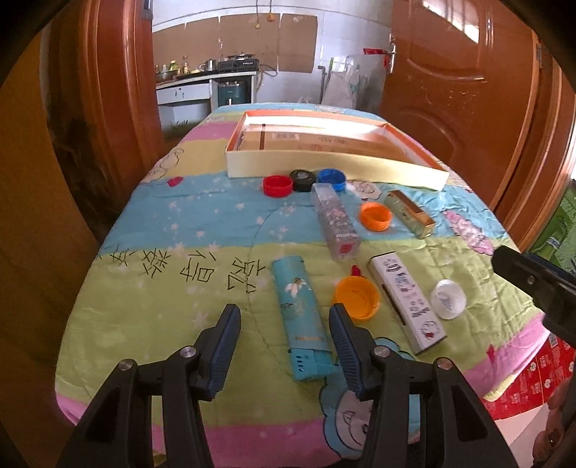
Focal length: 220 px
Relative to the camera, the spot at (124,329) sits at a depth of 11 centimeters.
Relative to the camera, the spot at (404,367) sits at a depth of 6 centimeters.
In this image, the depth of the spot at (171,406) is roughly 5 centimeters.
